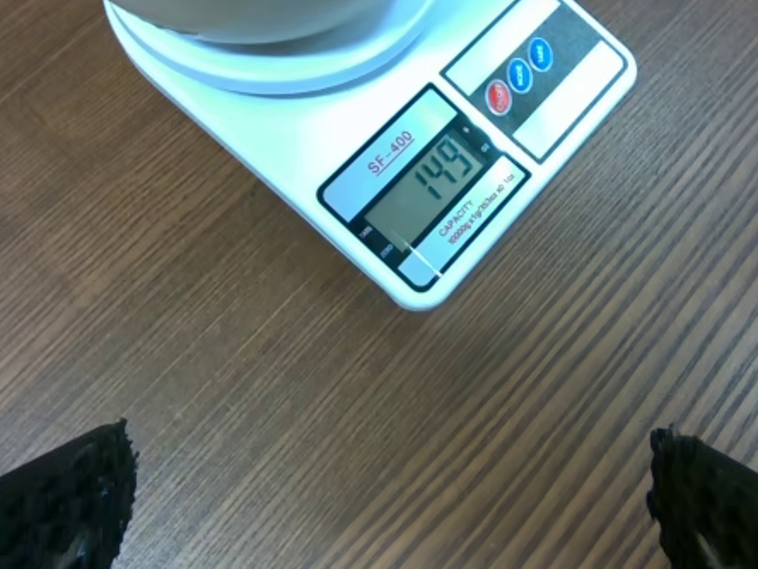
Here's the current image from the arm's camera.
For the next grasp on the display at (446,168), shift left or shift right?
Right
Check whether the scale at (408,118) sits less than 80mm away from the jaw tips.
Nope
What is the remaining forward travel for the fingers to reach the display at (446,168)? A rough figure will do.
5in
